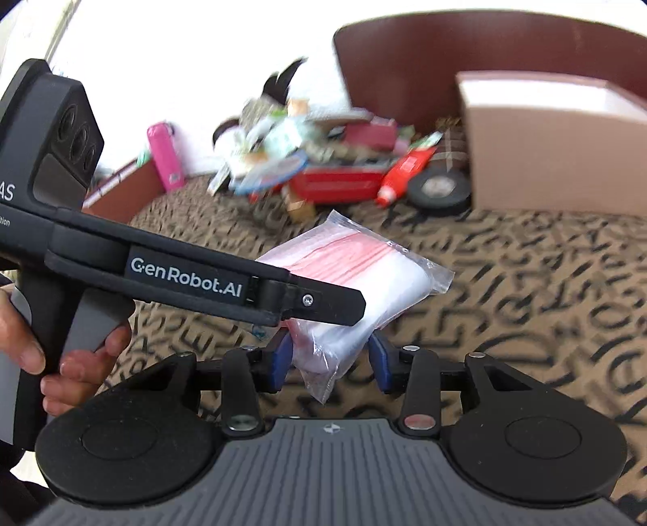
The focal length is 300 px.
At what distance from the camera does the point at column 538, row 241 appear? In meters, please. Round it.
I'd say 0.24 meters.
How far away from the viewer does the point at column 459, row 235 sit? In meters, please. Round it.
0.28 meters, roughly.
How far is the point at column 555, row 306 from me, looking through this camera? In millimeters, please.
184 millimeters from the camera.
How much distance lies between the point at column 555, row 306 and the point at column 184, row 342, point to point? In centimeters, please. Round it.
About 33 centimeters.
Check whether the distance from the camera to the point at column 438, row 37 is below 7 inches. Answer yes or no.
no
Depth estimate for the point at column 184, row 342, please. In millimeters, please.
It's about 261 millimeters away.
